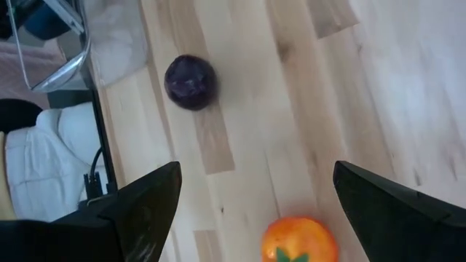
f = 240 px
[request] Left or right: which way does the orange tomato at (296, 235) travel to reach the dark purple round cabbage in this shot?
[reply] left
[request] On screen, relative to the orange tomato at (296, 235), is the dark purple round cabbage up or down?
[reply] up
